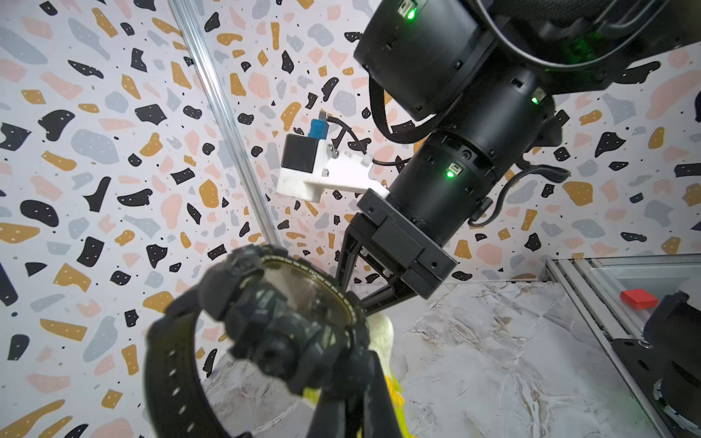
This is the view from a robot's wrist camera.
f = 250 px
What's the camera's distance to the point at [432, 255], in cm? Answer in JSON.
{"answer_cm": 13.5}

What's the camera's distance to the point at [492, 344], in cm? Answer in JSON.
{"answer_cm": 43.4}

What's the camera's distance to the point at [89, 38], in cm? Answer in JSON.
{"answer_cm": 43.1}

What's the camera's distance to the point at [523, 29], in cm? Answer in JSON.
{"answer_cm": 13.2}

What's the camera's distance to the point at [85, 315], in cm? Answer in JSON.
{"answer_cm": 39.3}

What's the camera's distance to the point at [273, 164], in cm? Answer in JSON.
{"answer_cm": 69.6}

